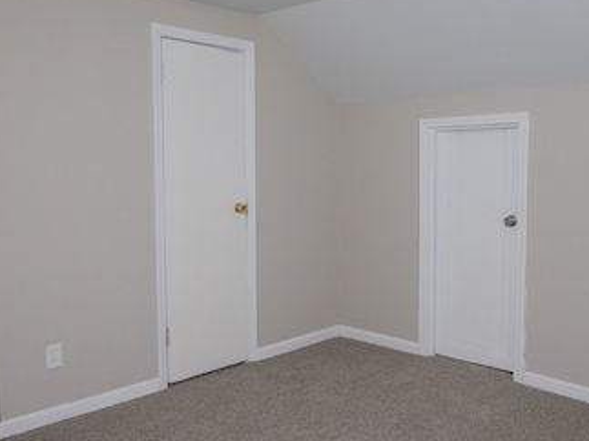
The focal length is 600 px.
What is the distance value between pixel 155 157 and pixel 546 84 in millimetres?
2254

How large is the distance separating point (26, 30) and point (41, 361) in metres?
1.66

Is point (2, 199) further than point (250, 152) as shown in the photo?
No

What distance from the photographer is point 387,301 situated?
4.31 metres

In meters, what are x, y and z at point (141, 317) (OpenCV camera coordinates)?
(-0.87, 0.55, 3.46)

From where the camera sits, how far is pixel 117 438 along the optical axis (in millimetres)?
2944

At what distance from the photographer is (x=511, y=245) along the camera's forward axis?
3.69 metres

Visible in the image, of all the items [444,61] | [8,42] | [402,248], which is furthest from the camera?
[402,248]

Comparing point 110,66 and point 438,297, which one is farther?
point 438,297

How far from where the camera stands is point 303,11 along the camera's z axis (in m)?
3.70

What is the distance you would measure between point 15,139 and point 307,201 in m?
2.03

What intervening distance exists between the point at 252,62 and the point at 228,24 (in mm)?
288

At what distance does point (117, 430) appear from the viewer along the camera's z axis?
3.02 meters

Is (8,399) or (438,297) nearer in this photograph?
(8,399)

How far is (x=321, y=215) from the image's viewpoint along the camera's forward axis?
14.6 feet

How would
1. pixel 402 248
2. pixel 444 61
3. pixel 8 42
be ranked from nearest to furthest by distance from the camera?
pixel 8 42
pixel 444 61
pixel 402 248

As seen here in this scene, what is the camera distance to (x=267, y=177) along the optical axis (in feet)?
13.3

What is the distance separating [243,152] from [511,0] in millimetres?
1847

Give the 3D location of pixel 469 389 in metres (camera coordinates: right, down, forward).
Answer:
(1.01, 0.97, 3.49)

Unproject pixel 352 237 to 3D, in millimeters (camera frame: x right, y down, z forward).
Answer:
(439, 125, 4492)

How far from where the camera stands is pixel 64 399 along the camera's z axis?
319 centimetres

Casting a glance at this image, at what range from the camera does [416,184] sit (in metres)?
4.05

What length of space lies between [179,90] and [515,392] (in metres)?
2.61
